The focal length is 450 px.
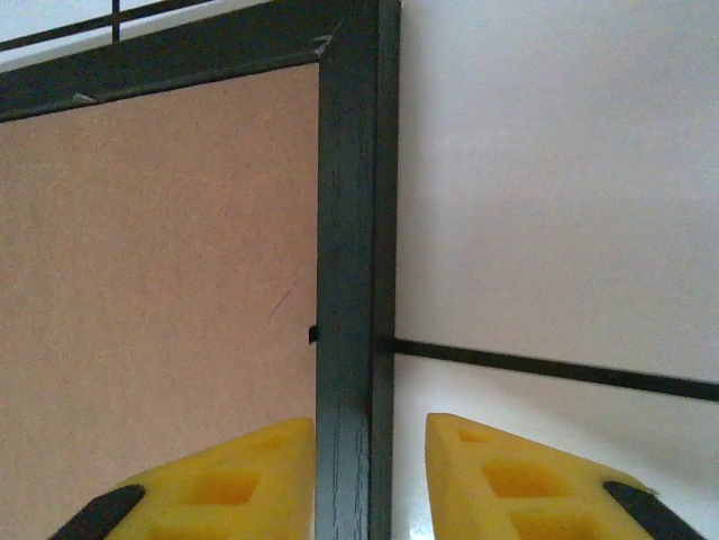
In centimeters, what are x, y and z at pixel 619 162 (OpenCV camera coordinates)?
(5.4, -2.3, 9.2)

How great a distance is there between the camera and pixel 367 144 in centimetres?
10.1

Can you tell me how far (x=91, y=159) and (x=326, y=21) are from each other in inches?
4.09

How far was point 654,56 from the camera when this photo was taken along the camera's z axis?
88 mm

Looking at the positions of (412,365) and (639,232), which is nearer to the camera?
(639,232)

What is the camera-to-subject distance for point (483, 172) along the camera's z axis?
10.3 cm

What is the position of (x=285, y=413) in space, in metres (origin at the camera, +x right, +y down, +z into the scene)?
(-0.020, 0.039, 0.124)

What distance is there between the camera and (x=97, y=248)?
0.511 feet

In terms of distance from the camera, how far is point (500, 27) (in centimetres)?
10.0

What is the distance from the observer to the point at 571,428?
9.8cm

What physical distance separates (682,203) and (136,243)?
152 mm

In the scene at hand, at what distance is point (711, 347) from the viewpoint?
0.087 m

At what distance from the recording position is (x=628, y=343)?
0.093 meters

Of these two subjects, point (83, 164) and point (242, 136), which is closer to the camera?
point (242, 136)

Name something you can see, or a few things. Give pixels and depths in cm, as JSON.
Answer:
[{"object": "board", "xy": [158, 282], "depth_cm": 14.3}]

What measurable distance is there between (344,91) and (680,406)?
0.324ft

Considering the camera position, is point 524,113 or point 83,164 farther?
point 83,164

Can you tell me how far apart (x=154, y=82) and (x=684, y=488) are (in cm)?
17.0
